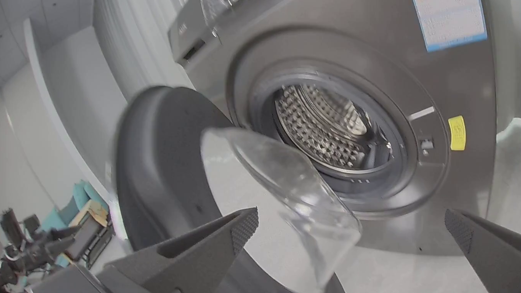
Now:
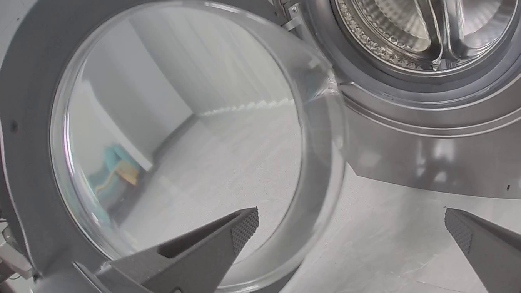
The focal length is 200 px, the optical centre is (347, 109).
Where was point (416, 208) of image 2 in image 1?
[355, 261]
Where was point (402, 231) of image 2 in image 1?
[344, 280]
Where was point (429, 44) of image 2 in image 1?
[364, 130]
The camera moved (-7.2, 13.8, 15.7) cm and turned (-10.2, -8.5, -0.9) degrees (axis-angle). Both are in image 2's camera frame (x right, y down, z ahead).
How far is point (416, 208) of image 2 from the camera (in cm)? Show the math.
Same point in image 1: (355, 261)
Lens distortion: too large to triangulate
Estimated depth ≈ 48.2 cm
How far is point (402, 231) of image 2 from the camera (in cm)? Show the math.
Same point in image 1: (344, 280)
Lens distortion: too large to triangulate
Estimated depth ≈ 45.0 cm
